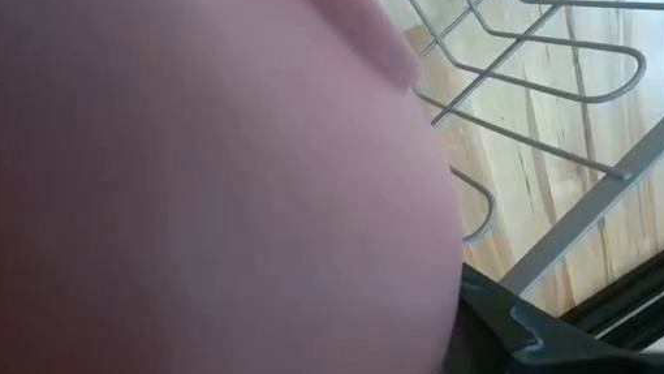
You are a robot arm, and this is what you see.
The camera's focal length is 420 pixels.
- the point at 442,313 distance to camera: 0.076 m
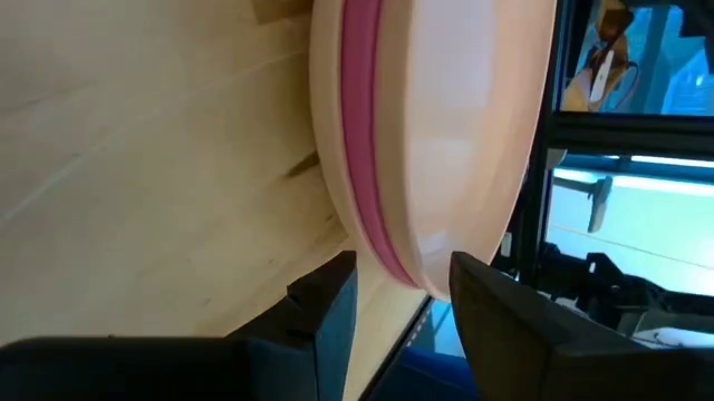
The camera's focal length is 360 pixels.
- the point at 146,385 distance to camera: 0.037 m
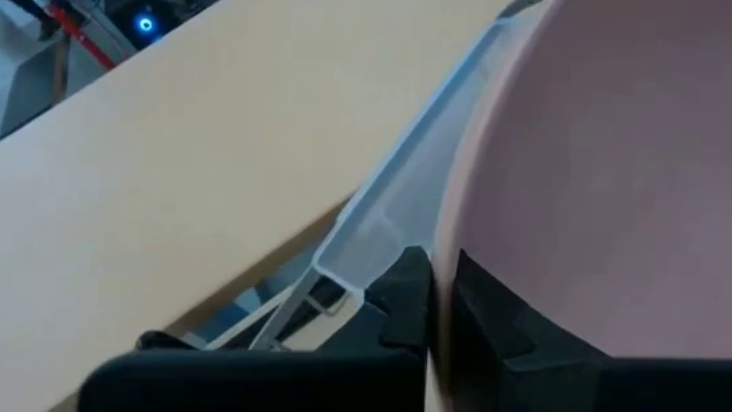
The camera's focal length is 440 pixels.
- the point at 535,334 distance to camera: 0.064 m
